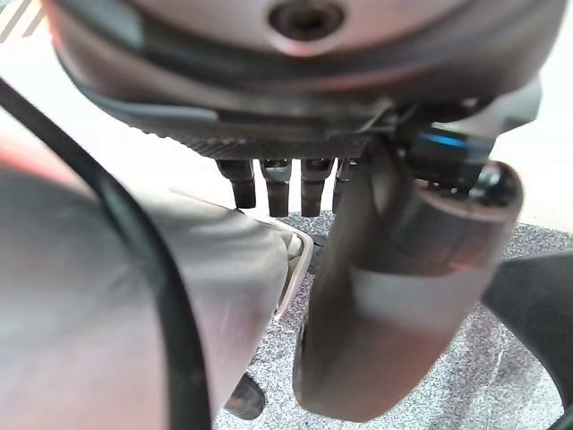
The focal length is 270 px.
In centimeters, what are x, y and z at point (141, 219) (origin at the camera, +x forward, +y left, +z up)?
(7.4, 4.4, 0.2)

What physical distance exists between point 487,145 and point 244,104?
0.164ft

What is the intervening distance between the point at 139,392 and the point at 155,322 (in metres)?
0.015

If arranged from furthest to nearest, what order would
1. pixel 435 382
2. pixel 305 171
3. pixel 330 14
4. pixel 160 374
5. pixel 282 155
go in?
1. pixel 435 382
2. pixel 305 171
3. pixel 282 155
4. pixel 160 374
5. pixel 330 14

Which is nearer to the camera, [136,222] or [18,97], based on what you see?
[136,222]

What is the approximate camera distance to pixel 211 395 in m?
0.086

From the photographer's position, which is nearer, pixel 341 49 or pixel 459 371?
pixel 341 49

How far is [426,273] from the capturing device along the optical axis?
6.1 centimetres

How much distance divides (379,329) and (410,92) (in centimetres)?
5.6

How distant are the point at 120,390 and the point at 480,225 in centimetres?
8.1

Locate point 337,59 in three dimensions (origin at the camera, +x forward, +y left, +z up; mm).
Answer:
(49, -6, 30)

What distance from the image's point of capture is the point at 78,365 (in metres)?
0.052

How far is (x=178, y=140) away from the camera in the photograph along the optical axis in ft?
0.233

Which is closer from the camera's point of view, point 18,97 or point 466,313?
point 466,313

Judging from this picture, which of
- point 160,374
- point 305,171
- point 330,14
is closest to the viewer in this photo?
point 330,14

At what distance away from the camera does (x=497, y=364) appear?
1.724 feet

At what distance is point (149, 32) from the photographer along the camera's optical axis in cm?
4.6

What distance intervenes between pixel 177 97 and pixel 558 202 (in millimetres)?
698

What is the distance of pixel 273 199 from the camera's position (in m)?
0.180

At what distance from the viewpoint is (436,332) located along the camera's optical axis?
0.071m

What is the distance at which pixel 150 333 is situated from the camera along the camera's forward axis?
6.5 cm

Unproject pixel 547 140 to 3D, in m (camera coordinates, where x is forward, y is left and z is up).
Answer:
(0.520, -0.466, 0.167)
